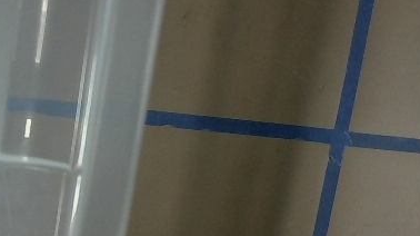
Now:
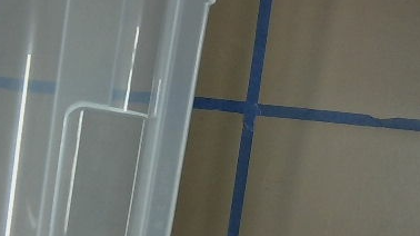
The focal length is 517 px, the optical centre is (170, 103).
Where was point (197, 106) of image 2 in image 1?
[272, 134]
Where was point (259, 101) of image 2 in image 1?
[350, 129]
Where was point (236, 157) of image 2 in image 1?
[319, 196]
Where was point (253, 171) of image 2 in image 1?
[339, 213]
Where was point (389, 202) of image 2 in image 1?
out of view
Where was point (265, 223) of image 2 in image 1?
out of view
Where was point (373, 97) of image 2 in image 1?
out of view
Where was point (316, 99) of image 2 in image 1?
out of view
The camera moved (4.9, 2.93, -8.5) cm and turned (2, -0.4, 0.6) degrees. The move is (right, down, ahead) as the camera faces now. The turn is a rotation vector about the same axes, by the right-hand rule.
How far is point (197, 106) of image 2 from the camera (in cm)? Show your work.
In image 1: (272, 134)
Lens distortion: small
Without the rotation = (272, 134) rotated by (-2, 0.4, -0.6) degrees = (276, 151)
Parallax in x = 276 - 197 = 79 px
Pixels from centre = 276 - 170 = 106 px
Depth = (focal length · move right - pixels from centre · move ahead) / parallax = (517 · 4.9 - 106 · (-8.5)) / 79 = (2533.3 - (-901)) / 79 = 3434.3 / 79 = 43.5 cm
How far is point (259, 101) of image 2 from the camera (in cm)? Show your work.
In image 1: (350, 129)
Lens distortion: small
Without the rotation = (350, 129) rotated by (-2, 0.4, -0.6) degrees = (355, 145)
Parallax in x = 355 - 259 = 96 px
Pixels from centre = 355 - 170 = 185 px
Depth = (focal length · move right - pixels from centre · move ahead) / parallax = (517 · 4.9 - 185 · (-8.5)) / 96 = (2533.3 - (-1572.5)) / 96 = 4105.8 / 96 = 42.8 cm
